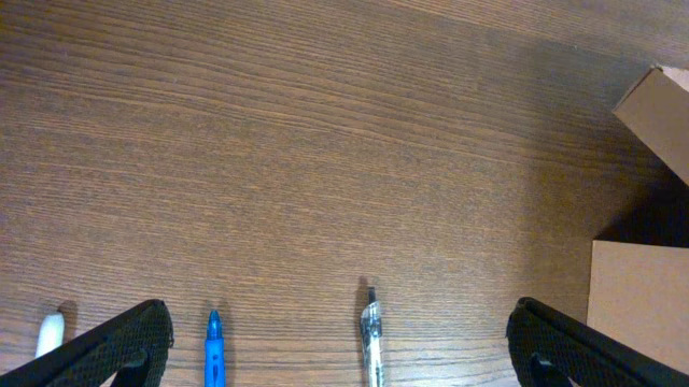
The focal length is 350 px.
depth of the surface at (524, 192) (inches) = 10.7
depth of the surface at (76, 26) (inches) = 8.6
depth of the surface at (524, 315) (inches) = 3.5
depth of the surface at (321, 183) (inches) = 9.5
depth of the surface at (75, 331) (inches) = 8.2
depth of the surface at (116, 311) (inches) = 8.4
